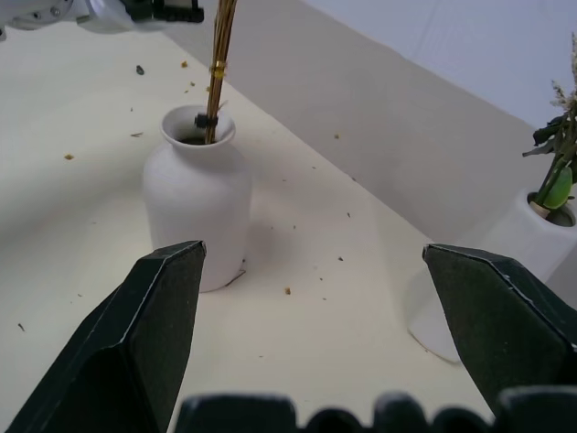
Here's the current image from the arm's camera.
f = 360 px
What's the camera's distance to pixel 495,386 (m)? Digits only.
0.073
Need the closer of pixel 496,225 and pixel 157,265 to the camera.
pixel 157,265
Depth of the stems at pixel 217,60 from the viewer (m)? Digits only.
0.194
